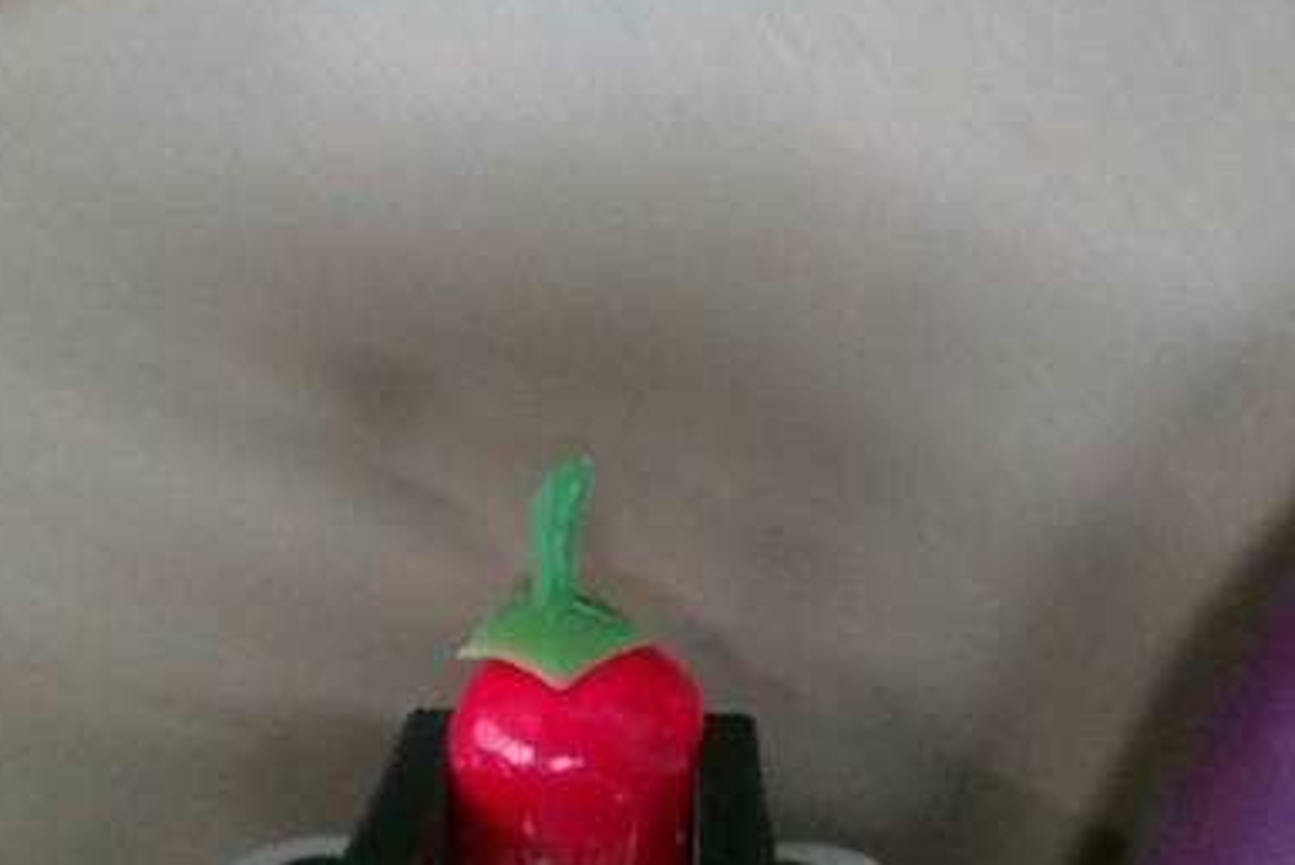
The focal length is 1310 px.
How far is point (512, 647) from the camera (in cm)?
14.1
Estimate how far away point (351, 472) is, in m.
0.17
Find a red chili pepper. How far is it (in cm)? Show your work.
Location: (573, 775)
Endpoints: (449, 775), (701, 775)
Apparent span = 701 - 449 = 252 px
Actual span ≈ 2.7 cm
Depth = focal length × actual span / apparent span = 1310 × 2.7 / 252 = 14.0 cm
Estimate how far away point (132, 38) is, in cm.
16.2
